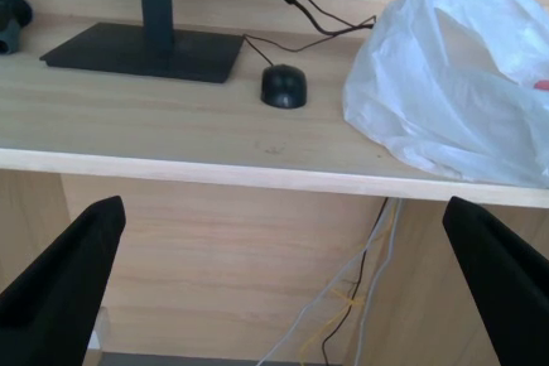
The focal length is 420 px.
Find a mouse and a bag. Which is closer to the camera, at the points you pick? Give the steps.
Mouse: at (284, 91), depth ~ 44.5 cm
Bag: at (502, 141), depth ~ 30.8 cm
Compare the depths: 30.8 < 44.5
Answer: bag
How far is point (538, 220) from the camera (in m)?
0.495
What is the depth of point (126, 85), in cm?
46.6
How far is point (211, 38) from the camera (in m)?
0.596
